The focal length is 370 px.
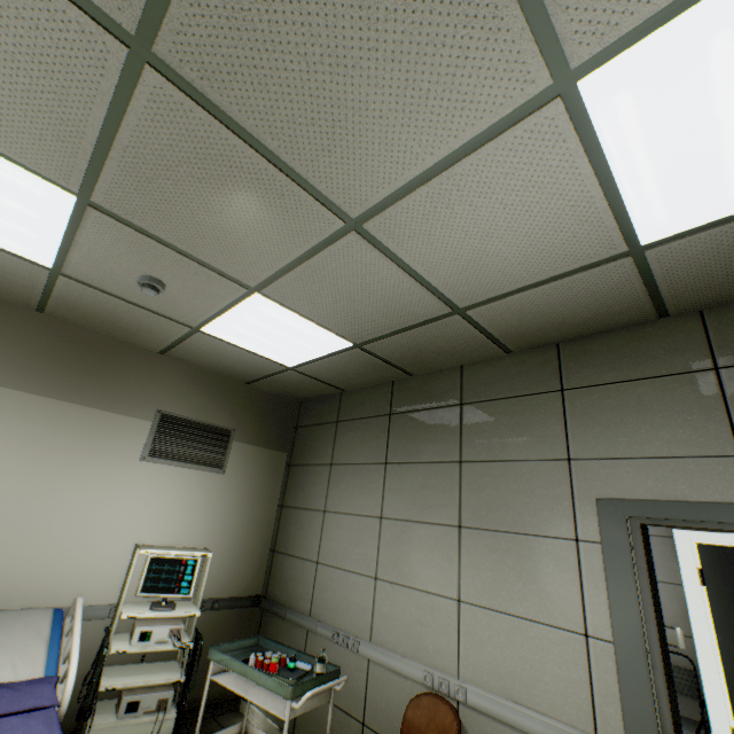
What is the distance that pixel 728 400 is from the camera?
1993mm

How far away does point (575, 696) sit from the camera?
2014 mm

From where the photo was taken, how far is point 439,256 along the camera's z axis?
202cm

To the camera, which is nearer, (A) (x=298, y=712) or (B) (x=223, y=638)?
(A) (x=298, y=712)

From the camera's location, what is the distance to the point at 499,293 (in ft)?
7.43

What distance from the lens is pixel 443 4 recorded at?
1.04 meters

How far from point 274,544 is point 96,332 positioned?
2.95 metres

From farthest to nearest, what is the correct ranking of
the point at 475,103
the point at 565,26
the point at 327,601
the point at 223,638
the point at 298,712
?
1. the point at 223,638
2. the point at 327,601
3. the point at 298,712
4. the point at 475,103
5. the point at 565,26

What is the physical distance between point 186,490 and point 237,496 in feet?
1.91

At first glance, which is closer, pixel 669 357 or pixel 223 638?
pixel 669 357

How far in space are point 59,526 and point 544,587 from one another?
12.3 feet

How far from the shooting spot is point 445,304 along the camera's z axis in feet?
8.03

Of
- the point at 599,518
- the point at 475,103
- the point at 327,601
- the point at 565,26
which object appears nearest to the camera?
the point at 565,26

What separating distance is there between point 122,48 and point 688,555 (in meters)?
6.19

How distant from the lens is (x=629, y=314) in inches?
91.8

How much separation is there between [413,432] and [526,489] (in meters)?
1.13

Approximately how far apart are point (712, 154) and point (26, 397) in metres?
4.60

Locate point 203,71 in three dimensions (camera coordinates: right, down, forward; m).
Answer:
(-0.57, -1.03, 1.28)

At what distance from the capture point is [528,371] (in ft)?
9.36

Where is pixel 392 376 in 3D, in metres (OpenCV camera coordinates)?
(0.26, 0.10, 3.76)

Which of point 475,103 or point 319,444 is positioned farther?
point 319,444

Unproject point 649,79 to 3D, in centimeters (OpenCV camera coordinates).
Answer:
(89, -91, 116)

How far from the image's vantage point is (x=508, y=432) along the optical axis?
2791 mm
